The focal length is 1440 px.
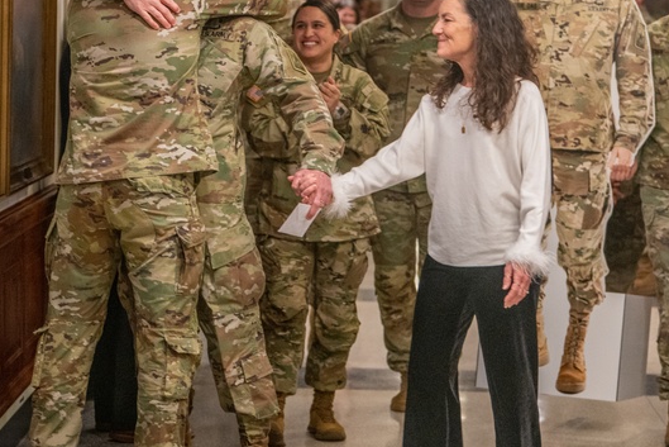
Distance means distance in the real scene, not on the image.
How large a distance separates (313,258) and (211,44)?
118 centimetres

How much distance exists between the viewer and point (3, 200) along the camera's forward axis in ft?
16.7

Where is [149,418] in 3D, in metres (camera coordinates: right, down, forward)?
(-0.56, 0.59, 4.33)

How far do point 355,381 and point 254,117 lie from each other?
1.72m

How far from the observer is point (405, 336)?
569 cm

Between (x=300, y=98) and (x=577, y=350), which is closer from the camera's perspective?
(x=300, y=98)

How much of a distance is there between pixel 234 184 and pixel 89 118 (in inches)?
19.4

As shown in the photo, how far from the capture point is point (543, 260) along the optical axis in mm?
3988

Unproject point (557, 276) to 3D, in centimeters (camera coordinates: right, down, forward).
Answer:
(88, 21, 579)

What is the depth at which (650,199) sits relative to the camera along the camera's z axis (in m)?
5.71

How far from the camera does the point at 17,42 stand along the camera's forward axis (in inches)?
197

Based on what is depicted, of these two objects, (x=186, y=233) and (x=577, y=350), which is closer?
(x=186, y=233)

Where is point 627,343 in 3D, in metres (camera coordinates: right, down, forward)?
(1.16, 0.47, 5.79)

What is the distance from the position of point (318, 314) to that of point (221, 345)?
101cm

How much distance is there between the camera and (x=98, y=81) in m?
4.19

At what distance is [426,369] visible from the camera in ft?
13.8

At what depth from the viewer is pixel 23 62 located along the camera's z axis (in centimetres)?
516

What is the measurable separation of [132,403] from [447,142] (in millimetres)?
1893

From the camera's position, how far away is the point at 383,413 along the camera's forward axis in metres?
5.90

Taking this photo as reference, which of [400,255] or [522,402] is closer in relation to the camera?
[522,402]

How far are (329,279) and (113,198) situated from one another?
1.30m
